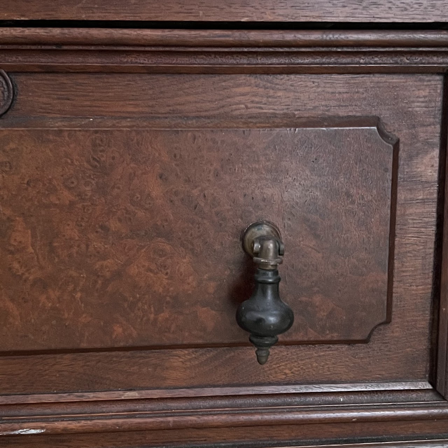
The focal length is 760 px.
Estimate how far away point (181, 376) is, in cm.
43.2
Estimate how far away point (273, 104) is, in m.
0.411
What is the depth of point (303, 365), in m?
0.436
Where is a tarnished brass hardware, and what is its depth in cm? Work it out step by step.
Location: (266, 289)
Edge pixels: (263, 221), (265, 362)
Apparent size = sqrt((265 - 263)^2 + (362 - 221)^2) = 141 px
True size: about 7.3 cm
Depth = focal length * true size / apparent size = 760 * 7.3 / 141 = 39.3 cm
